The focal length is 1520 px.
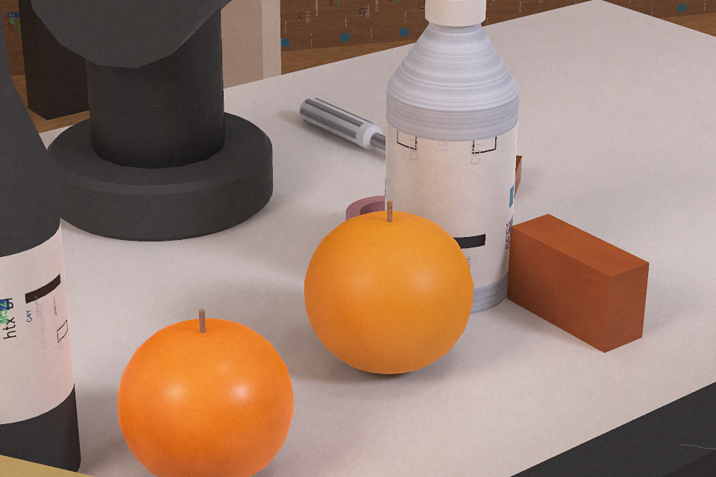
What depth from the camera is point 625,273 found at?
74.4cm

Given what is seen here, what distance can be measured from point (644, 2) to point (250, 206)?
10.485ft

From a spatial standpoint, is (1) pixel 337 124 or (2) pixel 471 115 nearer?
(2) pixel 471 115

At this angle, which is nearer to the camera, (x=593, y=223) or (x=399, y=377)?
(x=399, y=377)

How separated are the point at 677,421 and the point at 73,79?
3020 millimetres

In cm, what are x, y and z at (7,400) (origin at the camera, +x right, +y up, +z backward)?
(-14.2, -6.6, -61.7)

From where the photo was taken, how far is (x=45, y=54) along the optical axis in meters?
3.210

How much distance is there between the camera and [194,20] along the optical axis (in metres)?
0.812

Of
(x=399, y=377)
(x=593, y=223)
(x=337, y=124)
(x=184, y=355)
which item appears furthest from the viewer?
(x=337, y=124)

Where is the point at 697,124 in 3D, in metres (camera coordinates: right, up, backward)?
(0.232, 0.078, -1.041)

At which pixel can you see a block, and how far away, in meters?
(577,282), 0.759 meters

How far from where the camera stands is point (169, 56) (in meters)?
0.851

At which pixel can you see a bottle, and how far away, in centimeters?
(456, 141), 74.9 centimeters

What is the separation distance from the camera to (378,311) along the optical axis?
695 mm

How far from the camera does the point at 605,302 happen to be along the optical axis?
0.746m

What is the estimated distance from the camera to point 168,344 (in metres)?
0.627

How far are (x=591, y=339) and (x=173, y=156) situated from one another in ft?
0.884

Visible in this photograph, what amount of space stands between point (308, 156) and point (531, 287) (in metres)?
0.245

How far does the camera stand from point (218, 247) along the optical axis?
86.3 centimetres
